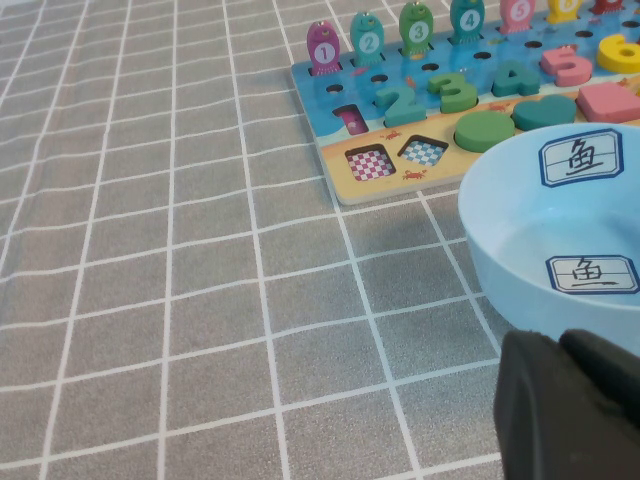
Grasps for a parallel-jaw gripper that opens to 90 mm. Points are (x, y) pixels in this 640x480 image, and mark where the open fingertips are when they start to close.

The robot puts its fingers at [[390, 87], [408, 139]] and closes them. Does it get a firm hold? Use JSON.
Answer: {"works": true}

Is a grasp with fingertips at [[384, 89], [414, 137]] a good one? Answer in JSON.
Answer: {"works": true}

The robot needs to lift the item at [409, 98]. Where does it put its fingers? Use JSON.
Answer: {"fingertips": [[387, 147], [409, 83]]}

